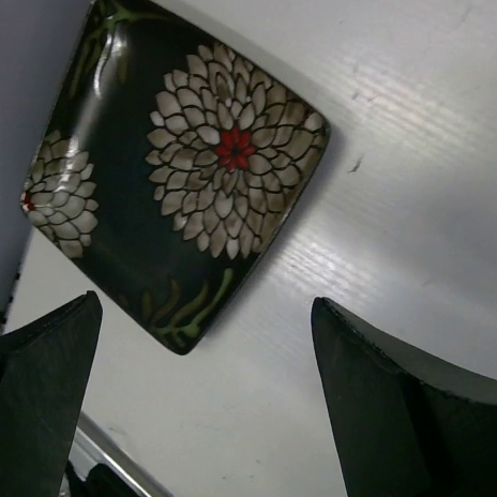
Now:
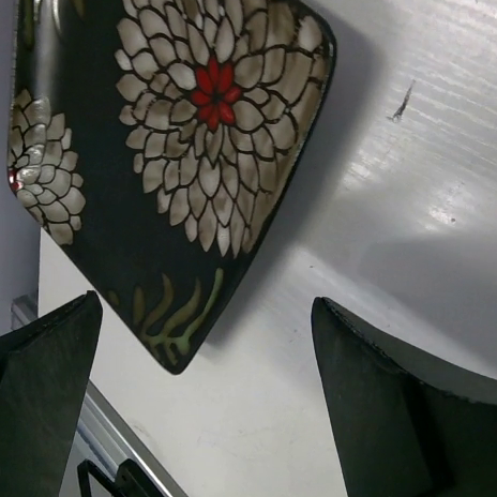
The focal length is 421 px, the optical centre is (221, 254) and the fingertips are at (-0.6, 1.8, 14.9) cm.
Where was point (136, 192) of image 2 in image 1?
[153, 215]
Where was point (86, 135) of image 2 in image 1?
[108, 170]
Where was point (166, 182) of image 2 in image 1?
[184, 207]
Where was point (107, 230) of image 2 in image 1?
[118, 246]
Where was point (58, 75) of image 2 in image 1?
[90, 122]
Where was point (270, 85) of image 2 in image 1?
[279, 146]
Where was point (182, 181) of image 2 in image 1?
[199, 206]
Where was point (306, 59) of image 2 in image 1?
[309, 134]
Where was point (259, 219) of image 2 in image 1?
[268, 230]
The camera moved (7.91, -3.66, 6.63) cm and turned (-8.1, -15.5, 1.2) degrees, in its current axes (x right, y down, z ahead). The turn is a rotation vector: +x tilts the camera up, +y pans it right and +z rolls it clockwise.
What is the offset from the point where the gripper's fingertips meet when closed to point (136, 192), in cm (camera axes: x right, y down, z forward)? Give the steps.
Match in image 1: (153, 215)
Lens distortion: small
Corrected for the turn = (153, 215) rotated by (8.1, 15.5, -1.2) degrees = (266, 154)
Disparity in x = 266 - 136 = 130 px
Pixels from centre = 266 - 221 = 45 px
Depth = (focal length * move right - pixels from centre * move ahead) / disparity = (421 * 7.91 - 45 * 6.63) / 130 = (3330.11 - 298.35) / 130 = 3031.76 / 130 = 23.3 cm
Right of the camera = (x - centre x) * depth / focal length = (136 - 221) * 23.3 / 421 = -4.7 cm
Down from the camera = (y - centre y) * depth / focal length = (192 - 254) * 23.3 / 421 = -3.4 cm
From the fingertips = (right, down, depth) - fingertips = (-4.7, -3.4, 23.3) - (-0.6, 1.8, 14.9) = (-4.1, -5.2, 8.4) cm
Between the fingers? no
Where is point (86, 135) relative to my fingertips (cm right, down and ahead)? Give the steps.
Match in image 1: (108, 170)
Lens distortion: small
Corrected for the turn = (108, 170) rotated by (8.1, 15.5, -1.2) degrees = (220, 111)
Disparity in x = 220 - 86 = 134 px
Pixels from centre = 220 - 221 = -1 px
Depth = (focal length * move right - pixels from centre * move ahead) / disparity = (421 * 7.91 - (-1) * 6.63) / 134 = (3330.11 - (-6.63)) / 134 = 3336.74 / 134 = 24.9 cm
Right of the camera = (x - centre x) * depth / focal length = (86 - 221) * 24.9 / 421 = -8.0 cm
Down from the camera = (y - centre y) * depth / focal length = (135 - 254) * 24.9 / 421 = -7.0 cm
From the fingertips = (right, down, depth) - fingertips = (-8.0, -7.0, 24.9) - (-0.6, 1.8, 14.9) = (-7.4, -8.8, 10.0) cm
Between the fingers? no
